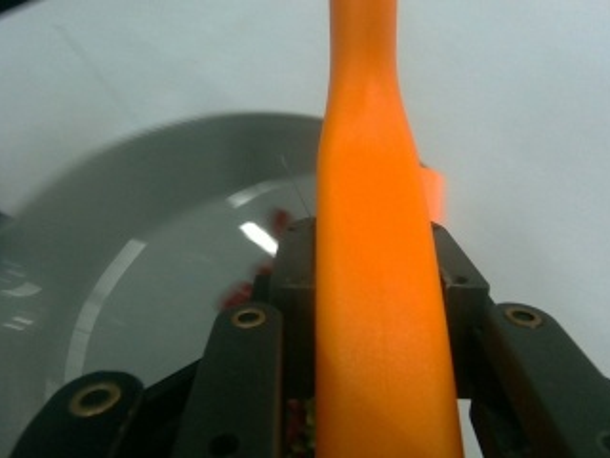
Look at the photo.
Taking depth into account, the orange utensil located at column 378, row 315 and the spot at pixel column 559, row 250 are 0.117 m apart.
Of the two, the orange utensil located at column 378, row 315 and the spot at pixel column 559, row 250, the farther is the spot at pixel column 559, row 250.
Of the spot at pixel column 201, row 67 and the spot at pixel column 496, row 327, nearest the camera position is the spot at pixel column 496, row 327.
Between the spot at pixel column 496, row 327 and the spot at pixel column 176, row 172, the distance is 0.142 m.
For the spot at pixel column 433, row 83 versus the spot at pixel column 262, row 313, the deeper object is the spot at pixel column 433, row 83.
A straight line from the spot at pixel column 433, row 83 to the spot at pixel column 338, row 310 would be 0.175 m long.
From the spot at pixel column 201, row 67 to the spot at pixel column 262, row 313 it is 0.214 m.
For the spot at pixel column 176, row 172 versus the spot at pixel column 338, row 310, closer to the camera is the spot at pixel column 338, row 310.
